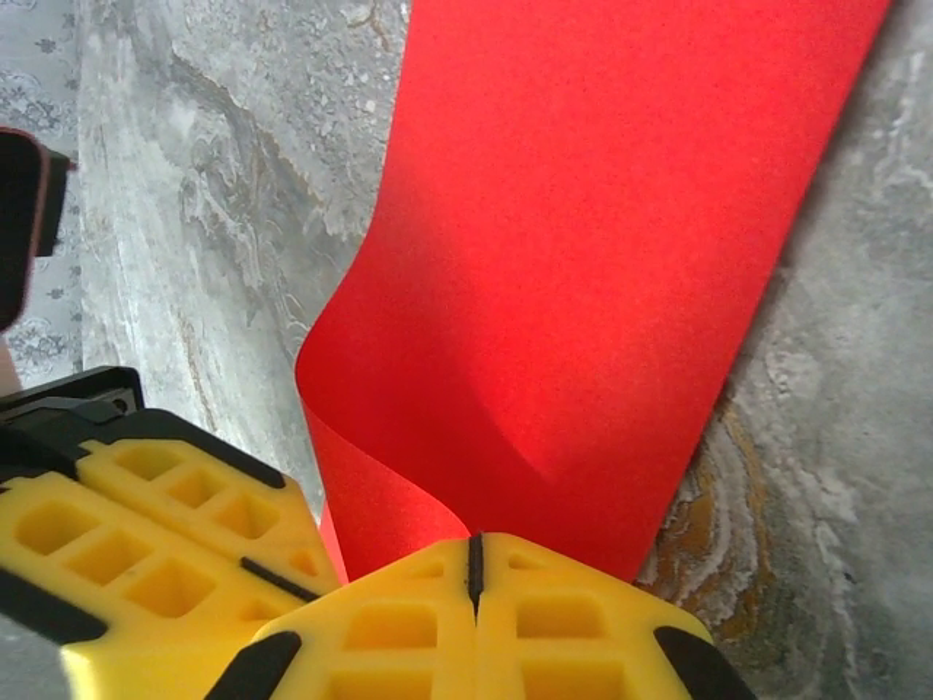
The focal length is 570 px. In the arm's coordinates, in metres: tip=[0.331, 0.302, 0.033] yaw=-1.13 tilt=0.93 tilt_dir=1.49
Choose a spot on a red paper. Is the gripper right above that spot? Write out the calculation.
Red paper: pixel (516, 358)
Spot straight below the gripper: (536, 543)
Error right in the picture ≈ -0.003 m
Error up in the picture ≈ 0.033 m
Picture right, in the arm's axes = (cos(yaw), sin(yaw)) = (cos(-1.13), sin(-1.13)) = (0.427, -0.904)
Picture up, in the arm's axes = (-sin(yaw), cos(yaw)) = (0.904, 0.427)
Move = error right * picture right + error up * picture up = -0.003 * (0.427, -0.904) + 0.033 * (0.904, 0.427) = (0.029, 0.017) m
Target = tip + move = (0.331, 0.302) + (0.029, 0.017) = (0.360, 0.319) m
Distance to move = sqrt(0.029^2 + 0.017^2) = 0.034 m
Lined up (within 0.02 m)? 0.034 >= 0.02, so no
